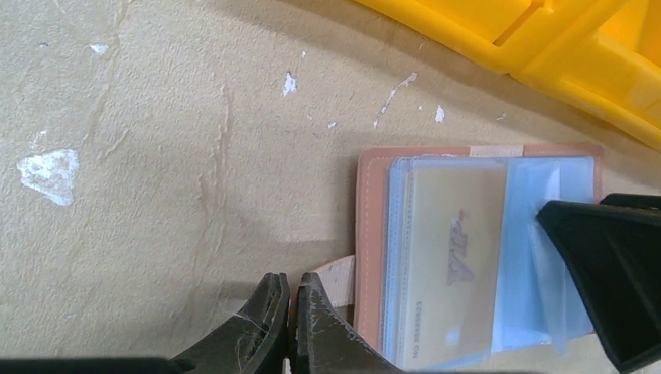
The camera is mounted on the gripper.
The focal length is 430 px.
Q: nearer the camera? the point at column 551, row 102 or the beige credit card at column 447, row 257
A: the beige credit card at column 447, row 257
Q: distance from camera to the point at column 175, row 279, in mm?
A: 149 mm
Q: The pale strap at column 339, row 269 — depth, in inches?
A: 6.7 in
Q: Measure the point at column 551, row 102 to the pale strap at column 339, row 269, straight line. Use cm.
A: 14.3 cm
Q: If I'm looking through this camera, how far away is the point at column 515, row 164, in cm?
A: 20.3 cm
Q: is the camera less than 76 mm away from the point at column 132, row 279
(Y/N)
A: N
